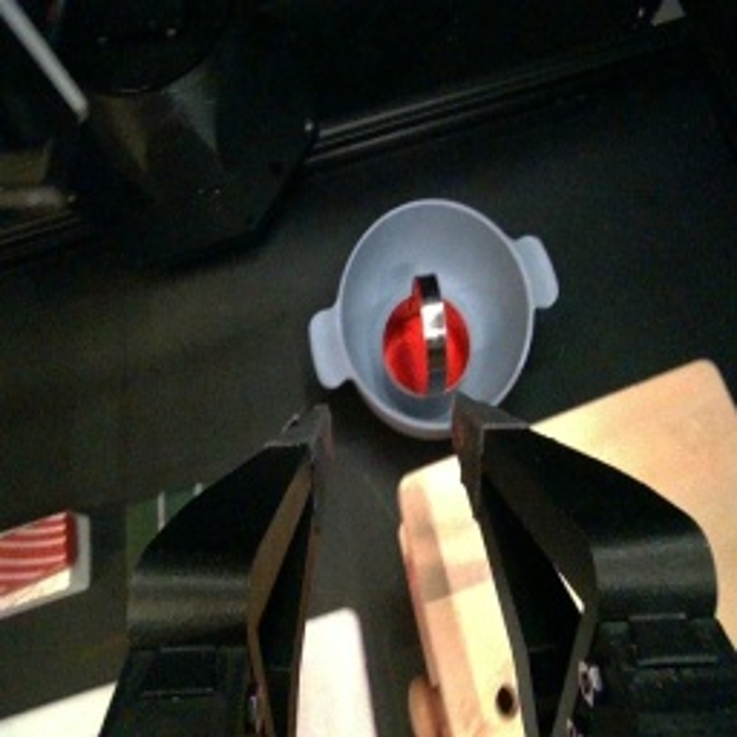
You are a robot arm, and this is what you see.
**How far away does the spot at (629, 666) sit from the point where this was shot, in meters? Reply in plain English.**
The spot at (629, 666) is at a depth of 0.067 meters.

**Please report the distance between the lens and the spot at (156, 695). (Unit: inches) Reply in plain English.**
The range from the camera to the spot at (156, 695) is 2.6 inches.

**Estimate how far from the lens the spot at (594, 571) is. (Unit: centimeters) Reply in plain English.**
The estimated depth of the spot at (594, 571) from the camera is 7.4 centimeters.

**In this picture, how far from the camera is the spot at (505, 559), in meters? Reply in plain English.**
From where the picture was taken, the spot at (505, 559) is about 0.114 meters away.

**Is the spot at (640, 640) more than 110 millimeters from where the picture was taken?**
No.

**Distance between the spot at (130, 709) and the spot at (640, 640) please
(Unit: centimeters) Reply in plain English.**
The estimated distance from the spot at (640, 640) to the spot at (130, 709) is 7.7 centimeters.

